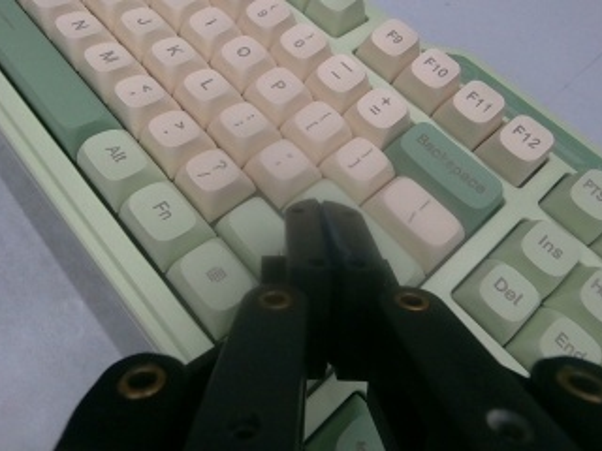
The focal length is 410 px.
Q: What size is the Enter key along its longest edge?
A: 1.4 inches
